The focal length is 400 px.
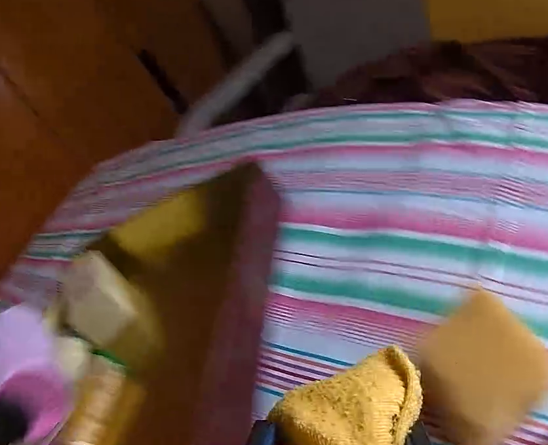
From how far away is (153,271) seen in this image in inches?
16.98

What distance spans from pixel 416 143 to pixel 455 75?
0.297 m

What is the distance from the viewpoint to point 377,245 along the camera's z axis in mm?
292

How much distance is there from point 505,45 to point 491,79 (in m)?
0.220

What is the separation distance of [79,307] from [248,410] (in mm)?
229

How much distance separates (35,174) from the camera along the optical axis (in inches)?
39.64

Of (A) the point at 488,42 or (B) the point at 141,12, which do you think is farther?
(B) the point at 141,12

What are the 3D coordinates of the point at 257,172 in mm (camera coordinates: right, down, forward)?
(-14, -43, 345)

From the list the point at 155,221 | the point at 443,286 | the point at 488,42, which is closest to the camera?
the point at 443,286

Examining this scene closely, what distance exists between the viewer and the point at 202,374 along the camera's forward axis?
289mm

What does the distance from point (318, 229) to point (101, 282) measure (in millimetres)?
217

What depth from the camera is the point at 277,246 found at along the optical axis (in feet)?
1.111

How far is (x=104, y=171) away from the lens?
0.879m

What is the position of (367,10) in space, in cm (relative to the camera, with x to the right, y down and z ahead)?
(19.6, -52.7, 86.9)

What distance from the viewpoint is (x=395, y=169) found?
1.144ft

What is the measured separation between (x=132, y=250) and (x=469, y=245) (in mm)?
372

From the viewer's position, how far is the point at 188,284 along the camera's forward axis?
377 mm

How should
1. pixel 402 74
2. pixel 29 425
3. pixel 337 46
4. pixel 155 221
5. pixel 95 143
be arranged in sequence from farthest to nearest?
pixel 95 143, pixel 337 46, pixel 402 74, pixel 155 221, pixel 29 425

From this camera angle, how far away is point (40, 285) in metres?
0.648

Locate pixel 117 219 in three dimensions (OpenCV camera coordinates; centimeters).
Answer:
(-25.1, -1.6, 61.6)

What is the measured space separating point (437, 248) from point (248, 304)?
136mm

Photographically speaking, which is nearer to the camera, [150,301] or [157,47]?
[150,301]

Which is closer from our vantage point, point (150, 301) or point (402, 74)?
point (150, 301)
